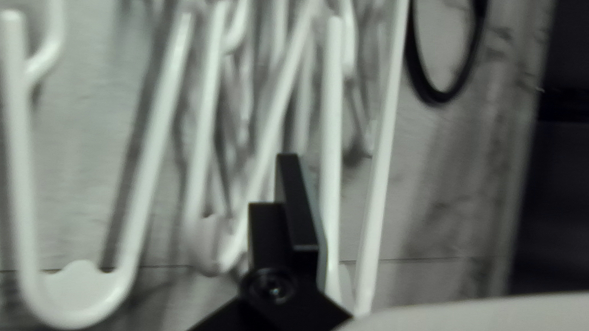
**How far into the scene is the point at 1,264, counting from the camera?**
about 0.145 m

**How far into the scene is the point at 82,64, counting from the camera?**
about 0.160 m

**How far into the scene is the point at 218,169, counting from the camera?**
about 0.221 m

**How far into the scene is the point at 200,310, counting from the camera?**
about 0.233 m

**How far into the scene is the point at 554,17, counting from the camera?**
about 0.804 m

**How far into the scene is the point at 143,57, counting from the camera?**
about 0.180 m

